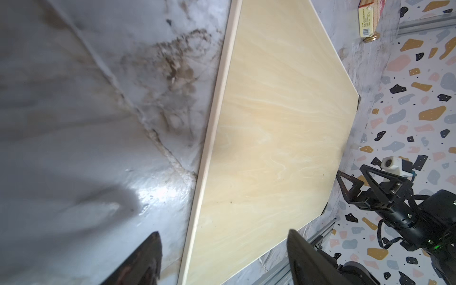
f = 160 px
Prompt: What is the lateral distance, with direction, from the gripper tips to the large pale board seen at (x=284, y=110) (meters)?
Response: 0.069 metres to the right

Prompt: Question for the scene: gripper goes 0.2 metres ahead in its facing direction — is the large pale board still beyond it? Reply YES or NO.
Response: NO

